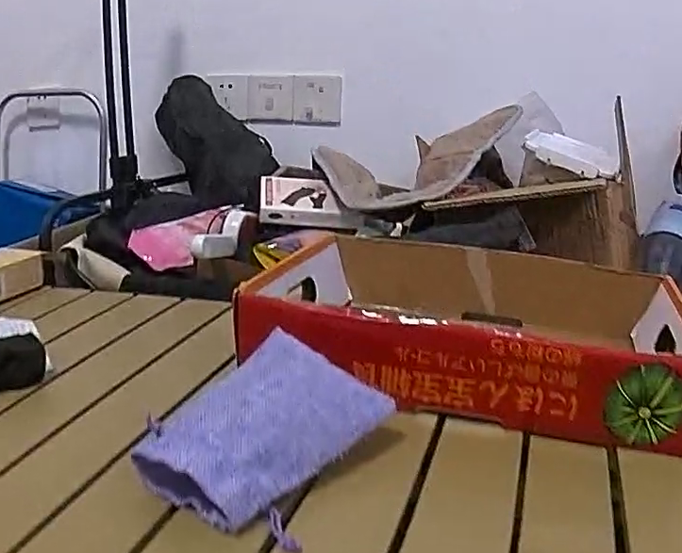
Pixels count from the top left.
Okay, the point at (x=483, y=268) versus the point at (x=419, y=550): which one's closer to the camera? The point at (x=419, y=550).
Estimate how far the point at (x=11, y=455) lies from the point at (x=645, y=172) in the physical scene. 105.8 cm.
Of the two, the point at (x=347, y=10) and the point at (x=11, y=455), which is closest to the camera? The point at (x=11, y=455).
